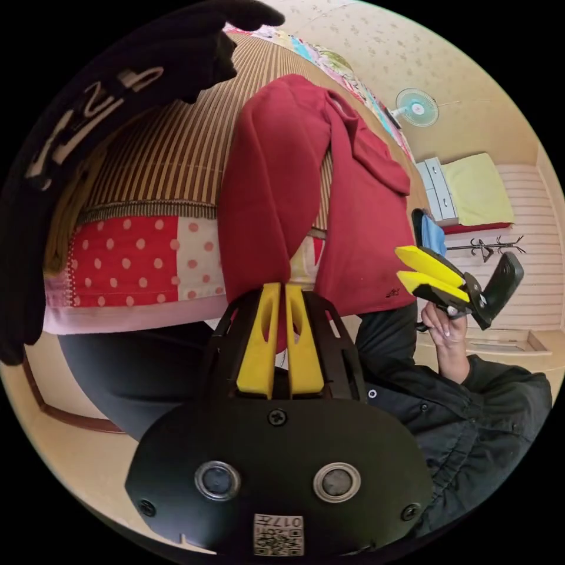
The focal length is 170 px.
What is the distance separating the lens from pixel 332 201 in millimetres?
252

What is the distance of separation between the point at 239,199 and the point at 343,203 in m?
0.197

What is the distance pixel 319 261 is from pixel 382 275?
0.266 metres

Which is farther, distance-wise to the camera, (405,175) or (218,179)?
(405,175)

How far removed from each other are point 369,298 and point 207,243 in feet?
1.390

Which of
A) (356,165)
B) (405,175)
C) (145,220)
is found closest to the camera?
(145,220)

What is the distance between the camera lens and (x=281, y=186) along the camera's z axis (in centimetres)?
17.6

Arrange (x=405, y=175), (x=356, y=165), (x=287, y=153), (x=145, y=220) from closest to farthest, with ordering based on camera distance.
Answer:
(x=145, y=220) < (x=287, y=153) < (x=356, y=165) < (x=405, y=175)

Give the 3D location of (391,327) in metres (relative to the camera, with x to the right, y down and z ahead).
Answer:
(0.396, 0.141, 0.530)

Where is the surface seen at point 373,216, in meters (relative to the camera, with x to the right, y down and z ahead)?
(0.223, -0.183, 0.359)

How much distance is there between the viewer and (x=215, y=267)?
0.177m

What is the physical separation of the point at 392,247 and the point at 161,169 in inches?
21.54

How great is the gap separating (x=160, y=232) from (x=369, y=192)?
45.5cm

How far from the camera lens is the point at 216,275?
0.182 meters

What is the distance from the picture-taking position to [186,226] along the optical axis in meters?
0.146

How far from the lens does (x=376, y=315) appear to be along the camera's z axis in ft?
1.842

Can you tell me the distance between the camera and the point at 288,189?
0.178 metres

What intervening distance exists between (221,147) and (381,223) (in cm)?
41.1

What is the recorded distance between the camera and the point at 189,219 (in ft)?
0.480

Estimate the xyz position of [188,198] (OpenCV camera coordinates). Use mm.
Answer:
(-101, -95, 140)

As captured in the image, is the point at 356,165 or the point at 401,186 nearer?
the point at 356,165

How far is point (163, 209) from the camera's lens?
0.421 feet
